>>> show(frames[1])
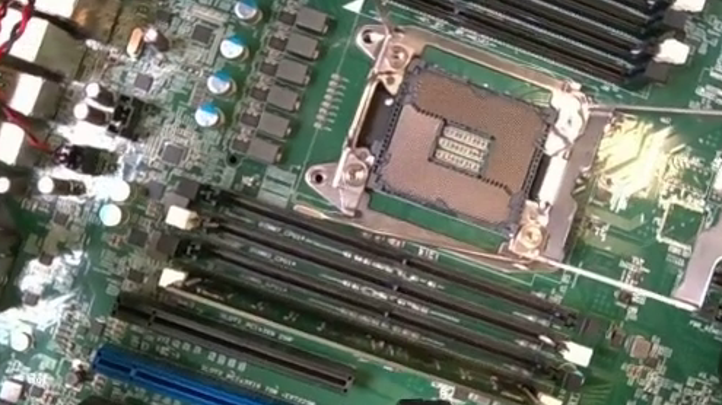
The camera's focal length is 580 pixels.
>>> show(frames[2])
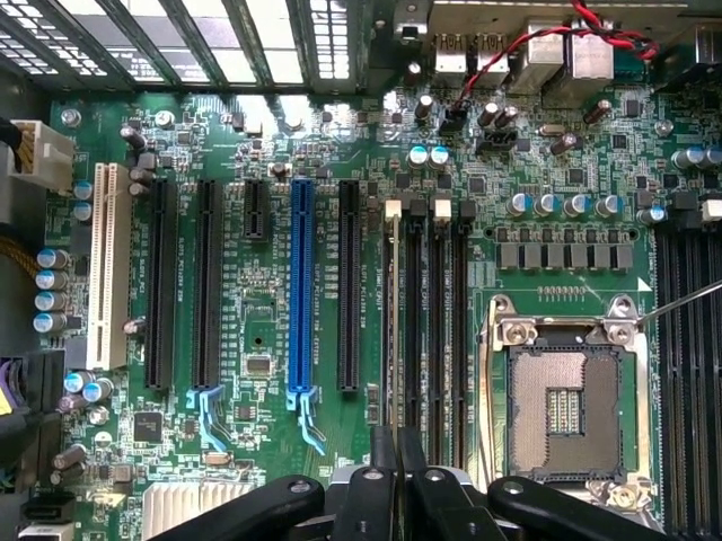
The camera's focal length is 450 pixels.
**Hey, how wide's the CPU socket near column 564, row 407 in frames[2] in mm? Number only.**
49

